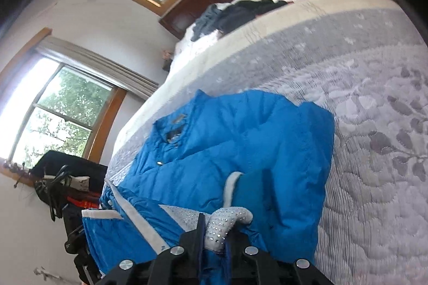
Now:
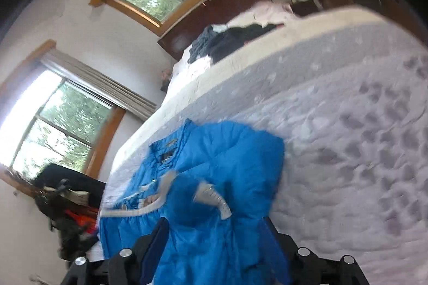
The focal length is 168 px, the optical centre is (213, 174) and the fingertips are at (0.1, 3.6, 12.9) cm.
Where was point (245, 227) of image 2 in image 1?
[294, 232]
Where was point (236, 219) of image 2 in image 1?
[281, 220]
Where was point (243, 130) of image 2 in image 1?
[277, 101]
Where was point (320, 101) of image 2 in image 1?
[363, 77]
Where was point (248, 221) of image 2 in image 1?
[297, 224]
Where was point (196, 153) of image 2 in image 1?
[214, 129]
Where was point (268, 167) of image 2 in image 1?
[322, 151]
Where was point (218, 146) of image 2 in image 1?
[245, 120]
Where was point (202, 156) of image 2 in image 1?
[223, 133]
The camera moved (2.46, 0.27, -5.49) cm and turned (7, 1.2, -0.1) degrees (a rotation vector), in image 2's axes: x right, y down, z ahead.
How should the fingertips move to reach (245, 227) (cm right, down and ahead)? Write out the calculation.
Same point in image 1: (294, 232)
Lens distortion: too large to triangulate
Depth ≈ 15.8 cm
Right of the camera ≈ 3.2 cm
Down from the camera ≈ 5.2 cm
From the fingertips = (right, down, depth) - fingertips = (3.2, 5.2, 15.8) - (0.1, 3.6, 12.9) = (3.1, 1.6, 2.9) cm
Between the fingers? no
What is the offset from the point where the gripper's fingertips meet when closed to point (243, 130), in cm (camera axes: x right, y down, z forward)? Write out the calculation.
Same point in image 1: (277, 101)
Lens distortion: too large to triangulate
Depth ≈ 22.7 cm
Right of the camera ≈ 4.2 cm
Down from the camera ≈ -6.3 cm
From the fingertips = (right, down, depth) - fingertips = (4.2, -6.3, 22.7) - (0.1, 3.6, 12.9) = (4.1, -9.9, 9.8) cm
Between the fingers? no
